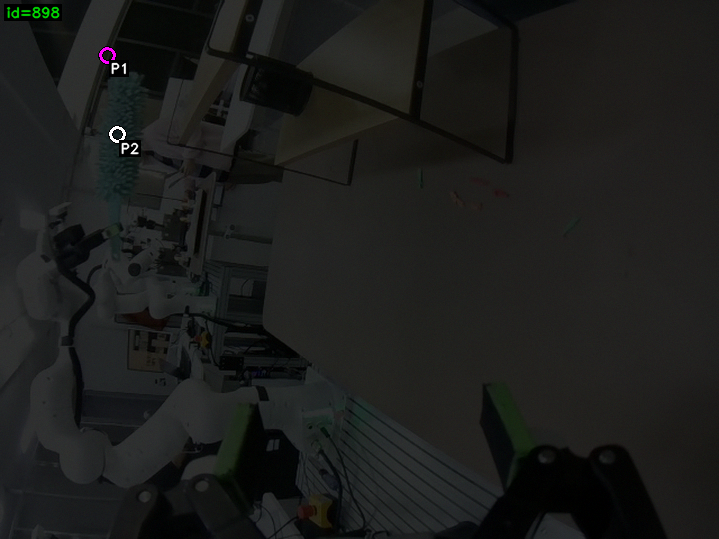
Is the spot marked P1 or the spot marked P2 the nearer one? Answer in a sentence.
When the spot marked P1 and the spot marked P2 are compared by distance to the camera, the closer is the spot marked P2.
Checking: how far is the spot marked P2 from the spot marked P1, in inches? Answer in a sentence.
The Euclidean distance from the spot marked P2 to the spot marked P1 measures 188.8 inches.
